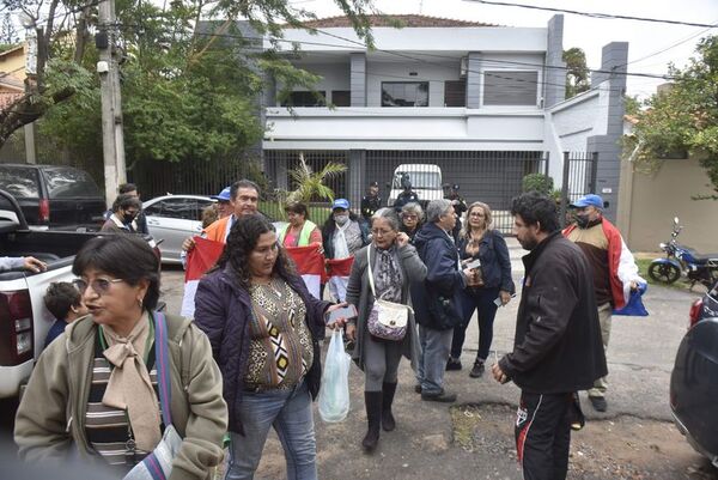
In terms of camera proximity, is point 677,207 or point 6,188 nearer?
point 6,188

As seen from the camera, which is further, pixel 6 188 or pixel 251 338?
pixel 6 188

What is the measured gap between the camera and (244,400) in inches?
103

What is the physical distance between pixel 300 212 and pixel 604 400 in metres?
3.41

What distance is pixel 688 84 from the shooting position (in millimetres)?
10352

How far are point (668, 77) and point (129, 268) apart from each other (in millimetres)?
11967

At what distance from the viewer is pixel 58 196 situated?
855cm

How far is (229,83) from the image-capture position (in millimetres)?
15953

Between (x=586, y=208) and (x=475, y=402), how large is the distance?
1.98m

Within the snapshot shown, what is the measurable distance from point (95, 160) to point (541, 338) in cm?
1576

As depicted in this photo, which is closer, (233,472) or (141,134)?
(233,472)

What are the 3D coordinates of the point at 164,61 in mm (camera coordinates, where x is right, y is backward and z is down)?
(-5057, -13562, -4636)

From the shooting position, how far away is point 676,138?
1050 centimetres

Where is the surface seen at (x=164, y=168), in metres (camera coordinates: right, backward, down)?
(-5.99, -16.08, -2.21)

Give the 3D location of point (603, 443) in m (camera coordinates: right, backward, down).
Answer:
(1.87, -3.98, 1.55)

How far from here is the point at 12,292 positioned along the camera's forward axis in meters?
3.21

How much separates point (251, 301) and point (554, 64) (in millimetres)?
22516

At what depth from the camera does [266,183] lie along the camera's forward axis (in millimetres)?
16328

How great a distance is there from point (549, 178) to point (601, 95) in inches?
139

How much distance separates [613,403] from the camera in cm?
468

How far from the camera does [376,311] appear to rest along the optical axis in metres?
3.73

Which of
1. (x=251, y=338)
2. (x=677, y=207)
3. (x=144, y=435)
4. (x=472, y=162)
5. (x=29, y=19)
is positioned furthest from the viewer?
(x=472, y=162)

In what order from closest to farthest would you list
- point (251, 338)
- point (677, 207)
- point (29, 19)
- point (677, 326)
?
1. point (251, 338)
2. point (677, 326)
3. point (29, 19)
4. point (677, 207)
